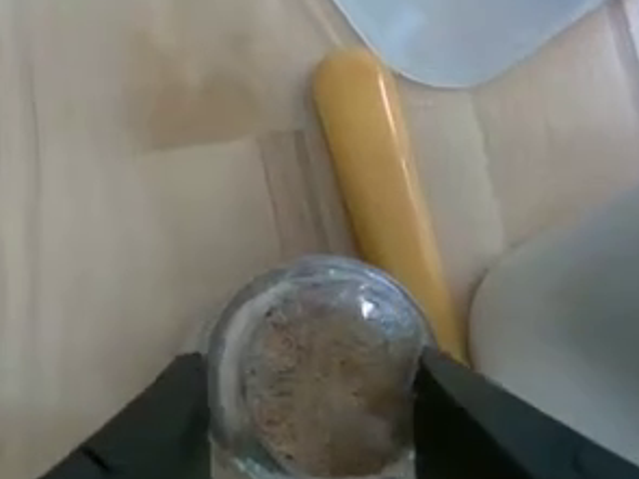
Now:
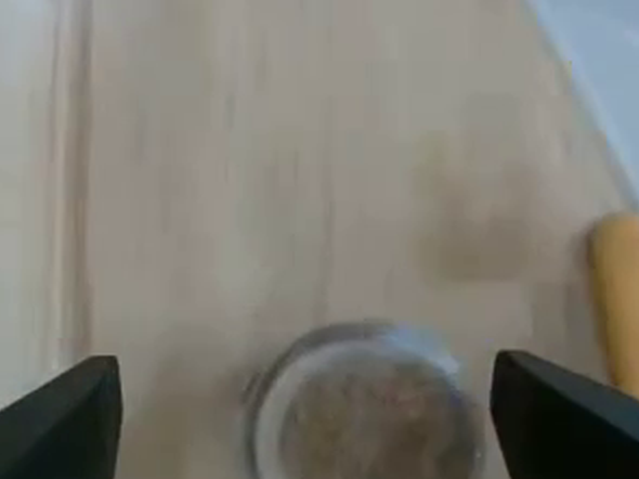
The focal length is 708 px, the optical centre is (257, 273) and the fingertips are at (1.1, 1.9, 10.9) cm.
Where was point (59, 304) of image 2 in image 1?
out of view
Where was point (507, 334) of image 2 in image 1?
[243, 190]
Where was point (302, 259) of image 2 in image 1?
[9, 151]
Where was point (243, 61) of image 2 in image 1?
out of view
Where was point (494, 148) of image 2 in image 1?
[202, 4]
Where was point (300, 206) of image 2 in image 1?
[1, 98]
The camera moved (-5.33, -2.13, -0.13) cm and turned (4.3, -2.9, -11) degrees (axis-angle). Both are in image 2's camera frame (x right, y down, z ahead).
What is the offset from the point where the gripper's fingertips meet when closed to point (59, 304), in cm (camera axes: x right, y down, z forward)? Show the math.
Same point in image 1: out of view, so can't triangulate
Estimated depth ≈ 15.7 cm
Right of the camera = (x − centre x) × depth ÷ focal length = (59 − 257) × 15.7 ÷ 708 = -4.4 cm
Down from the camera = (y − centre y) × depth ÷ focal length = (304 − 273) × 15.7 ÷ 708 = 0.7 cm
From the fingertips = (right, down, depth) − fingertips = (-4.4, 0.7, 15.7) − (1.1, 1.9, 10.9) = (-5.5, -1.2, 4.8) cm
Would the fingertips close on that exact spot? no
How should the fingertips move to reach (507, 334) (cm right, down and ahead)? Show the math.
Same point in image 1: (243, 190)
Lens distortion: small
With the camera's turn undone = (243, 190) rotated by (-4.3, 2.9, 11) degrees = (290, 245)
Shift in x = 290 − 507 = -217 px
Pixels from centre = 290 − 257 = 33 px
Depth = (focal length × move right − pixels from centre × move ahead) ÷ shift = (708 × (-5.33) − 33 × (-0.13)) ÷ (-217) = (-3773.64 − (-4.29)) ÷ (-217) = -3769.35 ÷ (-217) = 17.4 cm
Right of the camera = (x − centre x) × depth ÷ focal length = (507 − 257) × 17.4 ÷ 708 = 6.1 cm
Down from the camera = (y − centre y) × depth ÷ focal length = (334 − 273) × 17.4 ÷ 708 = 1.5 cm
From the fingertips = (right, down, depth) − fingertips = (6.1, 1.5, 17.4) − (1.1, 1.9, 10.9) = (5.0, -0.4, 6.5) cm
Would the fingertips close on that exact spot? no
